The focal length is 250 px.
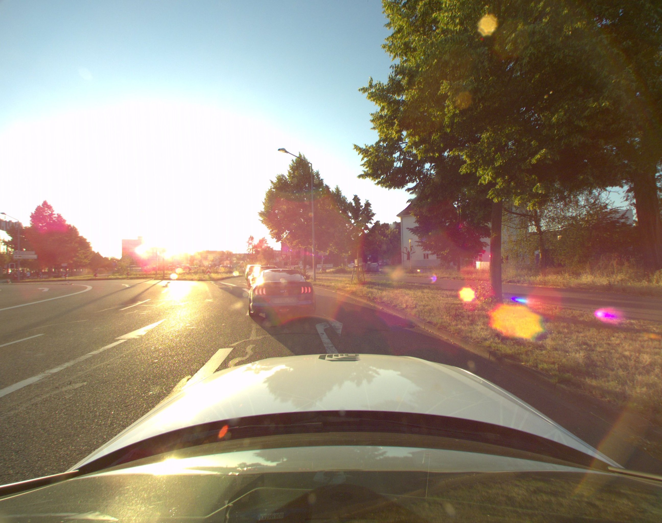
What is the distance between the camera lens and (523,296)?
379 inches

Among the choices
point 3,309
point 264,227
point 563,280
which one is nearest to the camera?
point 3,309

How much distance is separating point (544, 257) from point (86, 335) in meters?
26.3

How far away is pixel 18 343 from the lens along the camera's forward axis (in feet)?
16.7

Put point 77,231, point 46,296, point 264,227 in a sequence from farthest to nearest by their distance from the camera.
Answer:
point 77,231, point 264,227, point 46,296

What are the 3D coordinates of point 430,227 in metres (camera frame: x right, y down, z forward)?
(7.77, -2.64, 20.35)

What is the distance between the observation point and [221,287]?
1869 centimetres

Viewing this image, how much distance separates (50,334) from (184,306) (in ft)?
12.9

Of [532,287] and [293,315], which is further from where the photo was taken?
[532,287]

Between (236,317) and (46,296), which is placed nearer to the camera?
(236,317)

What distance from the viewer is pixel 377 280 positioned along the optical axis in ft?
67.8

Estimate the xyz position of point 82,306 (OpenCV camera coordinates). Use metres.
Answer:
(-10.17, 1.83, 9.95)

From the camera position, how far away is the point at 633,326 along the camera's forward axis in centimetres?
522

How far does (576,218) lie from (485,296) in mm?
16464

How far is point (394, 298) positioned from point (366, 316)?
114 inches

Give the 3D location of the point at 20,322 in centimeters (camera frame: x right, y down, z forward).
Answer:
(-905, 177, 712)

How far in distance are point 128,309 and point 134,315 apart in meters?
1.35

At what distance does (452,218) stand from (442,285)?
6762 mm

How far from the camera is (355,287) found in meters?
14.2

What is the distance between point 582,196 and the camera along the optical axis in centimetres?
1980

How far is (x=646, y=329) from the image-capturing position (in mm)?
5013

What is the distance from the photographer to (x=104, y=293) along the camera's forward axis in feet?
49.9

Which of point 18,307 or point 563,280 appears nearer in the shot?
point 18,307
